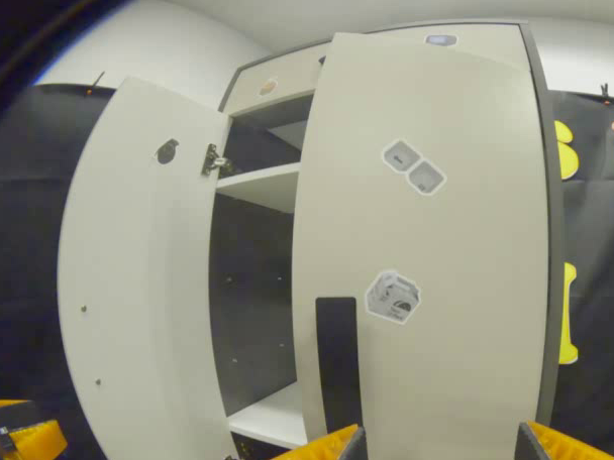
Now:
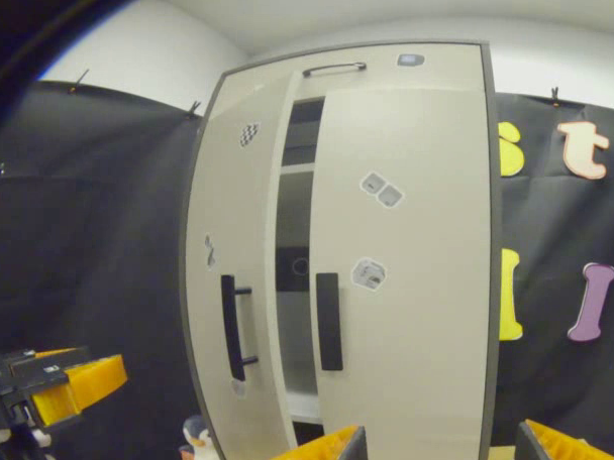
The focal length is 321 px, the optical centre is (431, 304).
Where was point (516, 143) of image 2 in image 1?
[569, 144]
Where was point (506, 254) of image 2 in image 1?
[565, 267]
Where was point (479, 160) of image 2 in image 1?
[530, 144]
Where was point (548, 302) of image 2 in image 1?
[607, 321]
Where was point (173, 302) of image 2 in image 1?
hidden
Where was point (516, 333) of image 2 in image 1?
[572, 356]
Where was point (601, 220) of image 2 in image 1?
out of view
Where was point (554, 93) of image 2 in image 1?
[604, 90]
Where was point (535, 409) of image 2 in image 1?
[586, 438]
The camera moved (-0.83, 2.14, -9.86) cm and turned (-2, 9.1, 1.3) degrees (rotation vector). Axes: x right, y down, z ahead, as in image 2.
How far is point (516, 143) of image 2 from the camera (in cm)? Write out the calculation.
Same point in image 1: (569, 144)
Lens distortion: too large to triangulate
Estimated depth ≈ 96.1 cm
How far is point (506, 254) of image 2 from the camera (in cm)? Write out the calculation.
Same point in image 1: (565, 267)
Lens distortion: too large to triangulate
Estimated depth ≈ 96.2 cm
